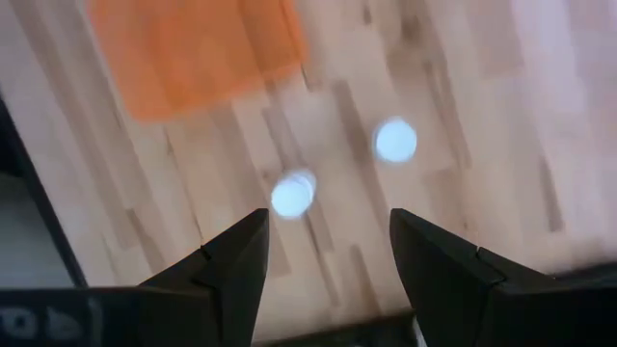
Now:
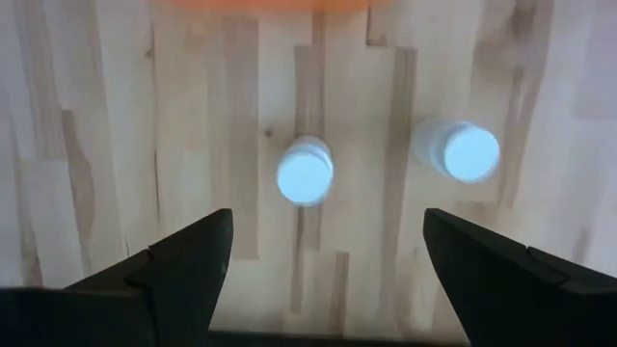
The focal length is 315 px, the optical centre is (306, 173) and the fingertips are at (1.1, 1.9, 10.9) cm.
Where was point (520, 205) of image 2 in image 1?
[477, 162]
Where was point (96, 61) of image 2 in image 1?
[138, 168]
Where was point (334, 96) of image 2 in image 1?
[300, 134]
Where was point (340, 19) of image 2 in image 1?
[285, 81]
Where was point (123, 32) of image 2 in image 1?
[149, 143]
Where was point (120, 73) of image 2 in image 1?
[155, 170]
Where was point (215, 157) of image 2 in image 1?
[234, 205]
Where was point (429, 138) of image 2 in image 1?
[379, 138]
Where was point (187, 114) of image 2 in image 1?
[206, 181]
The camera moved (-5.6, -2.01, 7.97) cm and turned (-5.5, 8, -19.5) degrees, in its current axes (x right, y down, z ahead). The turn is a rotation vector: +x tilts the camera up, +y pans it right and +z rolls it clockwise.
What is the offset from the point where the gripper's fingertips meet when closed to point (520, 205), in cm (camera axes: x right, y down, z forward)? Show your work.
Match in image 1: (477, 162)
Lens distortion: small
Corrected for the turn = (477, 162) rotated by (5.5, -8, 19.5) degrees = (424, 181)
Shift in x = 424 - 520 = -96 px
Pixels from centre = 424 - 306 = 118 px
Depth = (focal length · move right - pixels from centre · move ahead) / shift = (315 · (-5.6) - 118 · 7.97) / (-96) = (-1764 - 940.46) / (-96) = -2704.46 / (-96) = 28.2 cm
Right of the camera ≈ 19.4 cm
Down from the camera ≈ 2.9 cm
Offset = (right, down, depth) - fingertips = (19.4, 2.9, 28.2) - (1.1, 1.9, 10.9) = (18.3, 1.0, 17.3) cm
Between the fingers? no
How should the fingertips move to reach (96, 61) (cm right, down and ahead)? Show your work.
Match in image 1: (138, 168)
Lens distortion: small
Corrected for the turn = (138, 168) rotated by (5.5, -8, 19.5) degrees = (92, 66)
Shift in y = 66 - 61 = 5 px, too small to triangulate
Estimated depth ≈ 26.2 cm
Right of the camera ≈ -17.6 cm
Down from the camera ≈ -9.5 cm
Offset = (right, down, depth) - fingertips = (-17.6, -9.5, 26.2) - (1.1, 1.9, 10.9) = (-18.7, -11.4, 15.3) cm
Between the fingers? no
